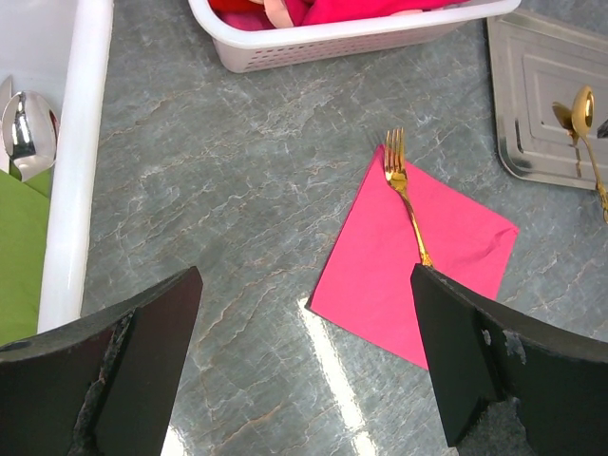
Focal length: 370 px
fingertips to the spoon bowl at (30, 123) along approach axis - 166mm
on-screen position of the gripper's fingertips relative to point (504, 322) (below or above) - above
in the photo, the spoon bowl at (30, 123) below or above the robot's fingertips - above
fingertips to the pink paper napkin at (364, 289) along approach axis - 115mm
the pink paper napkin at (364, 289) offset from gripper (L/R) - right by 58mm
